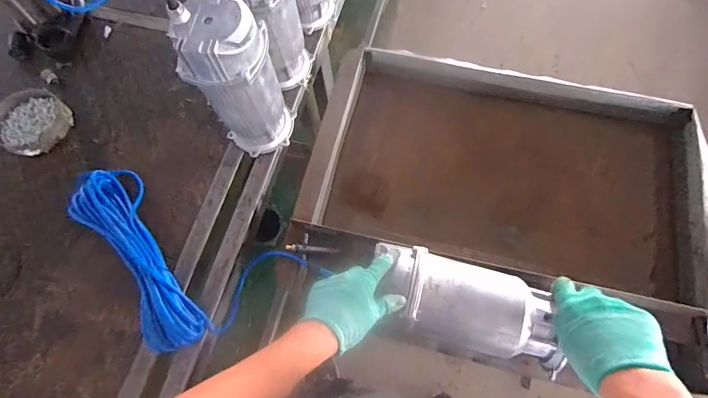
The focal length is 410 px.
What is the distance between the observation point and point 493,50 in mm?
1916

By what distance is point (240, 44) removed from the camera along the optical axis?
1.858 feet

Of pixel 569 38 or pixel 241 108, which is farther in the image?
pixel 569 38

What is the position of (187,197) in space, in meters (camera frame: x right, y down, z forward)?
(-0.328, -0.003, 0.803)

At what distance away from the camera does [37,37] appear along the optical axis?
3.061 feet

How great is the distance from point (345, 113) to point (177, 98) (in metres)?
0.37

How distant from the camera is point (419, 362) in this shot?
4.209ft

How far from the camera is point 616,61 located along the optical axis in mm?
1983

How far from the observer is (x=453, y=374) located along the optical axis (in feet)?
4.22

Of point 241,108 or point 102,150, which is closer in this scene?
point 241,108

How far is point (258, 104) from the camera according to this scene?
66.9 cm

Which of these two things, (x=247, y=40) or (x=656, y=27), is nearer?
(x=247, y=40)

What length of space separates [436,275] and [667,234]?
22.51 inches

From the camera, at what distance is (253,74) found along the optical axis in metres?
0.61

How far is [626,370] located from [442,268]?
25.7cm

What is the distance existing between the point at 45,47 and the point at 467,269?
1055mm

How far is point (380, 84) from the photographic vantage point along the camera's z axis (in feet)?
3.13

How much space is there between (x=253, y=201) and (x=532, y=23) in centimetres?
196.1

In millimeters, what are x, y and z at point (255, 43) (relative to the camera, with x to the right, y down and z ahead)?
(-147, -233, 600)

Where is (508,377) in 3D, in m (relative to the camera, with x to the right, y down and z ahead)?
(0.478, 0.550, 1.279)

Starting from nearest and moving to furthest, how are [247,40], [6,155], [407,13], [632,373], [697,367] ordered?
[632,373]
[247,40]
[697,367]
[6,155]
[407,13]

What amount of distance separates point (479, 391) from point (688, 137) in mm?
893

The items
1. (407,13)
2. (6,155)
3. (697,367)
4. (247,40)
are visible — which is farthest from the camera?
(407,13)
